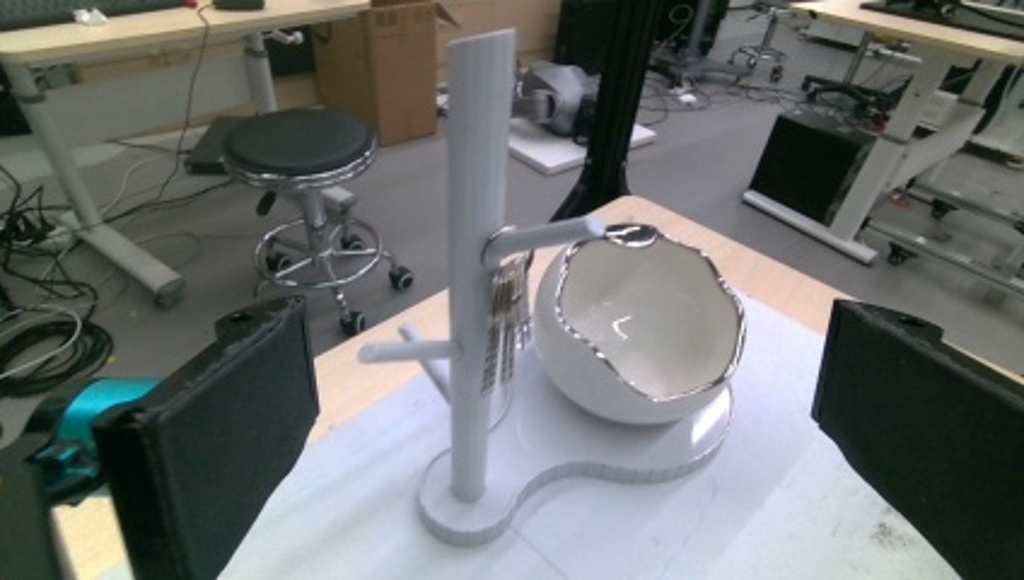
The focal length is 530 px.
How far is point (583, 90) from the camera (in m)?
2.19
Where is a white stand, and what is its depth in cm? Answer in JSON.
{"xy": [479, 242], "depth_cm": 18.7}
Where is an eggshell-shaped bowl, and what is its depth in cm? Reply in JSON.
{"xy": [641, 320], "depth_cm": 38.7}
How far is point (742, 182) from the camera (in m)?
2.21
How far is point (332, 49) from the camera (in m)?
2.14
